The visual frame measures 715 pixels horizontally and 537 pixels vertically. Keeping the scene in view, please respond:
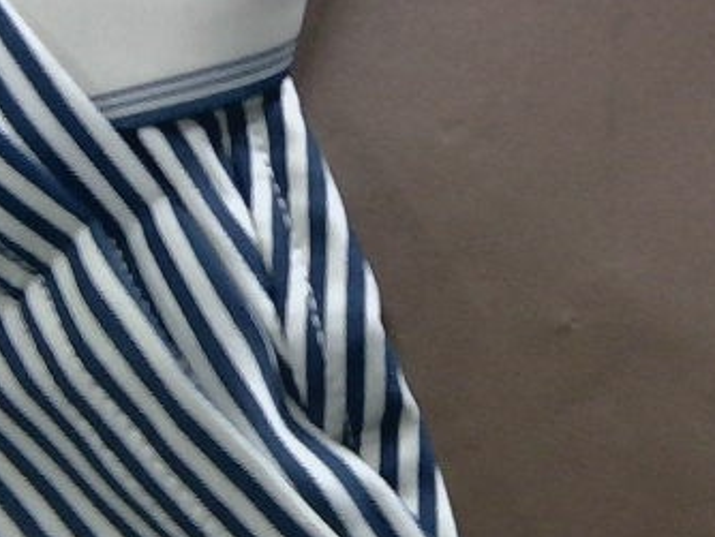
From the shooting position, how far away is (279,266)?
0.16 meters

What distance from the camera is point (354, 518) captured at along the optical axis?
15.0 centimetres

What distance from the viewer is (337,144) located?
164 millimetres

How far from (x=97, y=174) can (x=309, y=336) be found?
1.64 inches

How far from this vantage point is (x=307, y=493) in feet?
0.49

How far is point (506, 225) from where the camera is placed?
162 mm

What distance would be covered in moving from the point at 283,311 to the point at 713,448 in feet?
0.23

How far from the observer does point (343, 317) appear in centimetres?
15.6

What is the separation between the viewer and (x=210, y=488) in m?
0.15

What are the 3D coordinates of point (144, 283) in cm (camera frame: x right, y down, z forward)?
(-3.4, 0.2, 15.5)

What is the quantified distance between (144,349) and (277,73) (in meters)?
0.05

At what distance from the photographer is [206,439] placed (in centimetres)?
14.9

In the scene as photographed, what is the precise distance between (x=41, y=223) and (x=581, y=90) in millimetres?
89

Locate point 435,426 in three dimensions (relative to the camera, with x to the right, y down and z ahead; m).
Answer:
(0.013, 0.026, 0.161)

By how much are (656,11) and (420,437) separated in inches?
3.11

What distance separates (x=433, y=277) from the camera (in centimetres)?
16.2

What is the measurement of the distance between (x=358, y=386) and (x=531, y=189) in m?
0.04

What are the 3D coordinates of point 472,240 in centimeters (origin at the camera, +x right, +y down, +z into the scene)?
(1.9, -0.5, 16.2)
